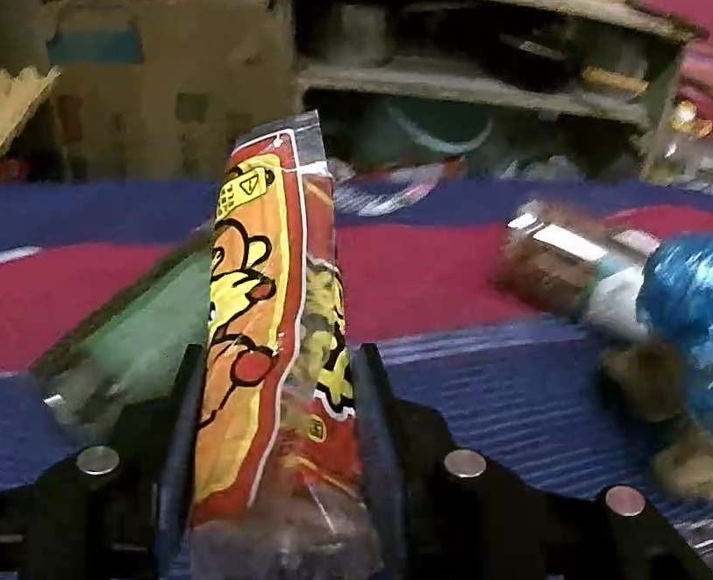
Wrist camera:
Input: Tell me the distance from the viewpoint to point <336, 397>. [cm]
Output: Approximately 10.3 cm.
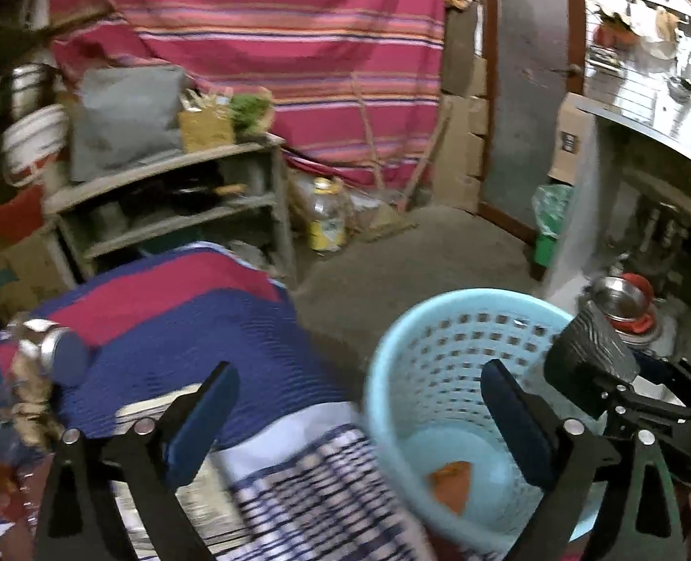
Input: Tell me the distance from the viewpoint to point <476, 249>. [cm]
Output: Approximately 135.4 cm.
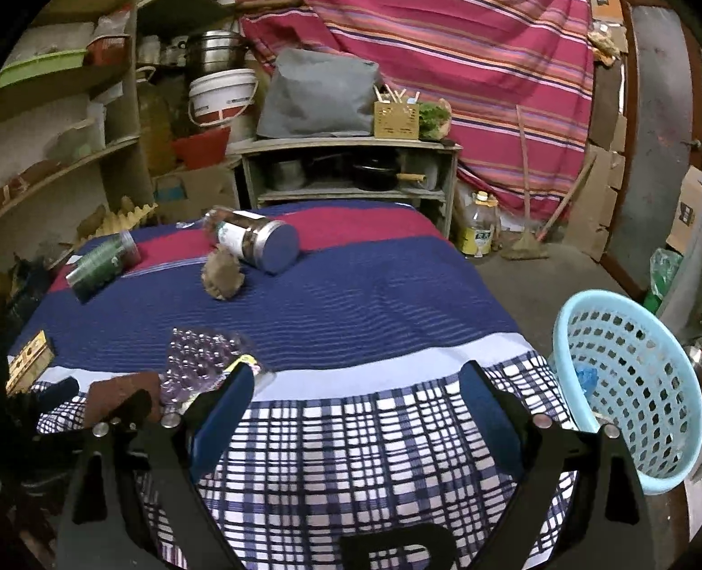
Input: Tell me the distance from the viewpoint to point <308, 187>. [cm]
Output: Approximately 102.4 cm.
